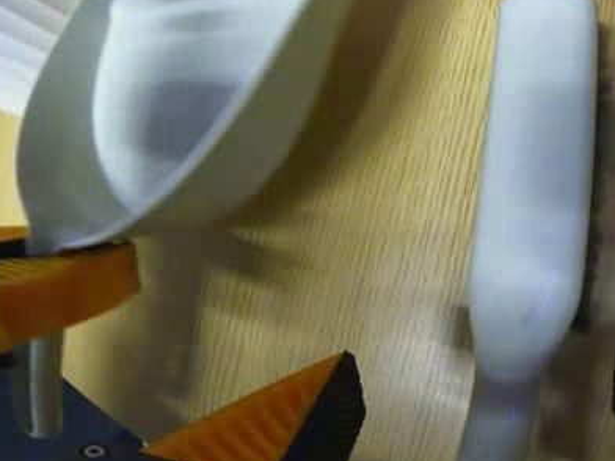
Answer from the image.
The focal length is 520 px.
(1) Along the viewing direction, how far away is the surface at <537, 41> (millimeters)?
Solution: 131 mm
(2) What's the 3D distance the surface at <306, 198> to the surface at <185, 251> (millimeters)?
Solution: 83 mm
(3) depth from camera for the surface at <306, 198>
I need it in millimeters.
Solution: 226 mm
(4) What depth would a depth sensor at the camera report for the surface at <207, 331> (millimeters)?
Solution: 251 mm
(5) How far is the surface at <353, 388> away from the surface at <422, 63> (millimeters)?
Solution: 153 mm
